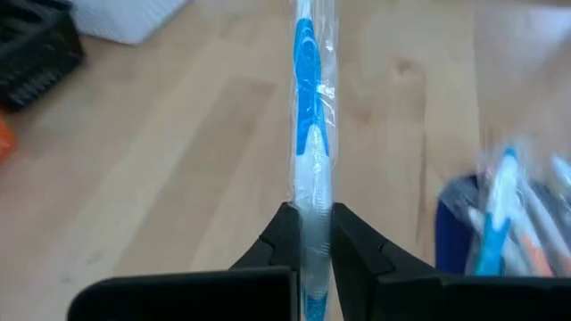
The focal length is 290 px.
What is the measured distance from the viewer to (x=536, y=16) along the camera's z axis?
1.148ft

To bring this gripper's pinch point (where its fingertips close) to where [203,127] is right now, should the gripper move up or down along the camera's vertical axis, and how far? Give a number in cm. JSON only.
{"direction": "up", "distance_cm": 5.1}

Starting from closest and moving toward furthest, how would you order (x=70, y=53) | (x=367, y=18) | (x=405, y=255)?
(x=405, y=255), (x=70, y=53), (x=367, y=18)

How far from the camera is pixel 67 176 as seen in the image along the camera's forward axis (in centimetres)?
22.2

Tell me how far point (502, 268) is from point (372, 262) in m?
0.16

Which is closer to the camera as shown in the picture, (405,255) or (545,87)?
(405,255)

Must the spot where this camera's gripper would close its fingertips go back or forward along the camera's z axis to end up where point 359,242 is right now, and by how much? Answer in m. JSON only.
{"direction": "back", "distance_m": 0.036}

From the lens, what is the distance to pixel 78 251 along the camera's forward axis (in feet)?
0.63

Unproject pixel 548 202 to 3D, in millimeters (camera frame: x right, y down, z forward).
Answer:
(180, 27, 198)

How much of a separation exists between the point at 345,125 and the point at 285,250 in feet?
0.65

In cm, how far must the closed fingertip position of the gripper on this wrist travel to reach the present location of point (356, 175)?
12.4

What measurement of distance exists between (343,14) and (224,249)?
30.6 cm

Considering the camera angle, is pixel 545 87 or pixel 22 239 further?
pixel 545 87

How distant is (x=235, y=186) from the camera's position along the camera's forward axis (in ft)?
0.72

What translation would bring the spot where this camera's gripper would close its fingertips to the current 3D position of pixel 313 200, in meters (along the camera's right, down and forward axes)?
(-0.001, -0.006, -0.008)

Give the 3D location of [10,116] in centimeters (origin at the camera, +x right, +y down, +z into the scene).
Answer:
(-24.8, -4.2, 25.6)

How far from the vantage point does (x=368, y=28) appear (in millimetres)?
333

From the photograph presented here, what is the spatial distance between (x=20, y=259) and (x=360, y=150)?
0.25 m

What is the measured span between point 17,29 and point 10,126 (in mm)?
136

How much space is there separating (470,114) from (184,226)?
0.26 meters

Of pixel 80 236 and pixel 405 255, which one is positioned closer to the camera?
pixel 405 255

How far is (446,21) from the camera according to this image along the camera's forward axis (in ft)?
1.12

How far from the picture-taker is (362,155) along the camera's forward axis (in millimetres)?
235

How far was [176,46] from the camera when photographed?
31.3 cm

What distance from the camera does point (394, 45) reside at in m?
0.32

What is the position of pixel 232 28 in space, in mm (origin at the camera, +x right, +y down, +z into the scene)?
(-64, -155, 331)

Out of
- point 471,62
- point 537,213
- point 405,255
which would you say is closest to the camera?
point 405,255
